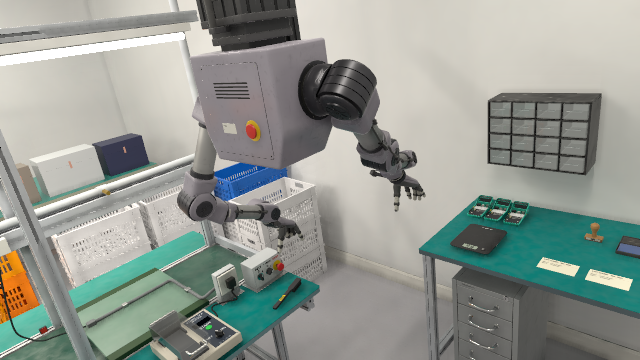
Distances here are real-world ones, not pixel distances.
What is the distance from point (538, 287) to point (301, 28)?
1996 mm

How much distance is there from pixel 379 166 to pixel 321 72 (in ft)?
1.22

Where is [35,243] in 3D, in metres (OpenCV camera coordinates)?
(-0.799, 0.178, 1.181)

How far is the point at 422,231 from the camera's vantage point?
258.0 centimetres

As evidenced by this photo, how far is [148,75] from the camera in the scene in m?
4.31

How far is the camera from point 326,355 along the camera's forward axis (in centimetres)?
233.7

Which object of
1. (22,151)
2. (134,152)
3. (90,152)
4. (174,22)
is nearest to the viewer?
(174,22)

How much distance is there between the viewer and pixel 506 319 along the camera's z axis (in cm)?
169.5

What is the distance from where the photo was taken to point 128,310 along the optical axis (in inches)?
65.28

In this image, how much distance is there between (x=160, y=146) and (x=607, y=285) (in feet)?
14.26

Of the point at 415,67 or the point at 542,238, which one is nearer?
the point at 542,238

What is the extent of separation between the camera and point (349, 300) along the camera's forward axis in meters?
2.76

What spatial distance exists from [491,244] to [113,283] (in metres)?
1.68

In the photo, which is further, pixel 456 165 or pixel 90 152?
pixel 90 152

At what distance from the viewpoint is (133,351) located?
144.9 cm

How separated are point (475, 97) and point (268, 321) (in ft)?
4.68

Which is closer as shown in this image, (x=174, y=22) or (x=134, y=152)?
(x=174, y=22)

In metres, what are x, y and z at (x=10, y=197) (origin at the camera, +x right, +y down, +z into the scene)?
(-0.827, 0.047, 1.123)

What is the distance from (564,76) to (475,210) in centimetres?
70.8

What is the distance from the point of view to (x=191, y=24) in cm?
347.6

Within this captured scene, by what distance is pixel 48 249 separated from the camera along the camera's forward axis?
3.960ft

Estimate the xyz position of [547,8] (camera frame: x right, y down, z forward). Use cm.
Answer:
(93.3, -70.4, 172.4)

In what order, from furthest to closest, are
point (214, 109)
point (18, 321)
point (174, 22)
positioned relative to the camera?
point (18, 321)
point (174, 22)
point (214, 109)
